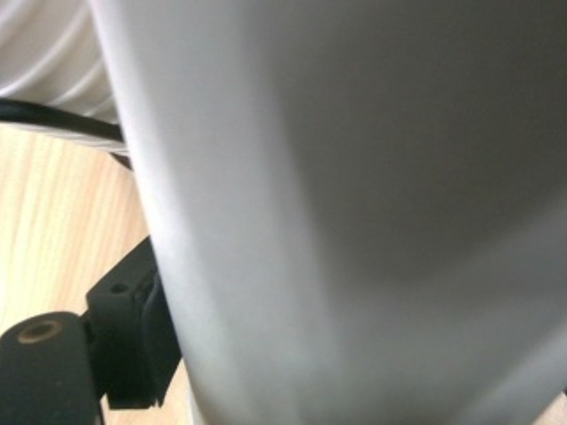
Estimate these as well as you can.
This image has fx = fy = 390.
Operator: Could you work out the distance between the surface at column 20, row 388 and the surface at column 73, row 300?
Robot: ~22.4cm
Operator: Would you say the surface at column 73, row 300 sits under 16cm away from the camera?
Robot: no
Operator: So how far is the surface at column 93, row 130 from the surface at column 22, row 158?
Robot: ~17.2cm
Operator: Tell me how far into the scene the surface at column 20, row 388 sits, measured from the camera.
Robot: ~5.3cm
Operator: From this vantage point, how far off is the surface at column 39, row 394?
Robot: ~5.2cm
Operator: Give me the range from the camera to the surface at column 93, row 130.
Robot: ~13.3cm
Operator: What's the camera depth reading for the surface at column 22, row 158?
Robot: ~26.6cm
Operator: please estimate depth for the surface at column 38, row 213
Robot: ~26.1cm
